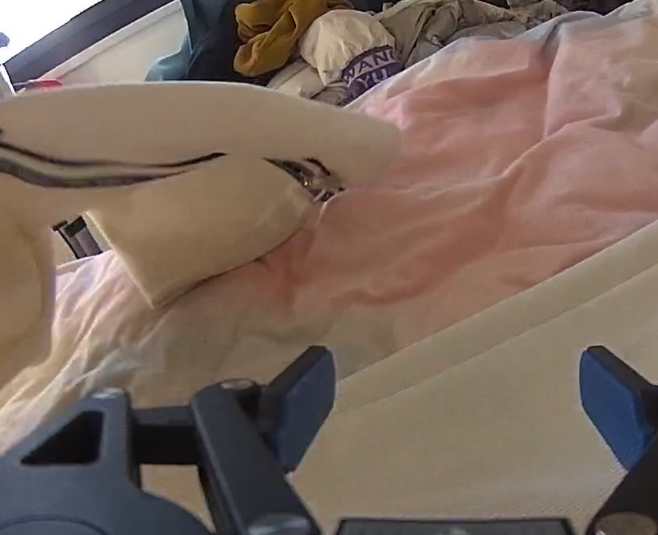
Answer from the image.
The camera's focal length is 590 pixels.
**Question:** What's the depth of pixel <541, 33> in this frame?
a) 4.8 in
b) 17.6 in
c) 33.5 in
d) 9.2 in
**Answer:** b) 17.6 in

**Question:** Looking at this photo, is pixel <256, 69> or pixel <180, 316> farther from where the picture was taken?
a) pixel <256, 69>
b) pixel <180, 316>
**Answer:** a) pixel <256, 69>

**Question:** Need depth of pixel <216, 6> from the camera.
a) 88.2 in
b) 50.8 in
**Answer:** b) 50.8 in

